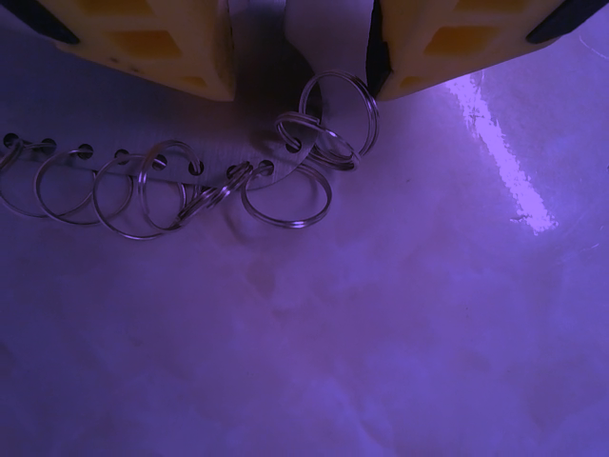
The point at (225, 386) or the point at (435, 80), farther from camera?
point at (225, 386)
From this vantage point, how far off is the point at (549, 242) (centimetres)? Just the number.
10.3
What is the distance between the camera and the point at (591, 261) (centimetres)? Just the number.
10.3
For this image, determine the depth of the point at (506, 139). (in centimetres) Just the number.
10.2
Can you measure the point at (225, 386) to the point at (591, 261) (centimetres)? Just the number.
10.8
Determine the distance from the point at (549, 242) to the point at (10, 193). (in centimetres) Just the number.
15.0
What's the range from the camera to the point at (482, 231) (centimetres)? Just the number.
10.3
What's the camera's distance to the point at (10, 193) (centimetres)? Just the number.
10.3
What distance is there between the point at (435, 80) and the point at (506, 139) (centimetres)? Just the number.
3.7
